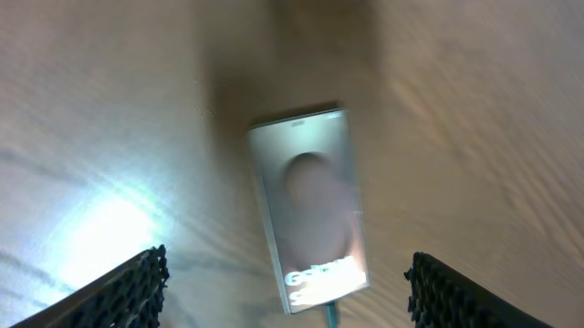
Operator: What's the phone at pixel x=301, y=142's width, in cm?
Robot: 8.1 centimetres
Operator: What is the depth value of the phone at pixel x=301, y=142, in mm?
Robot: 229 millimetres
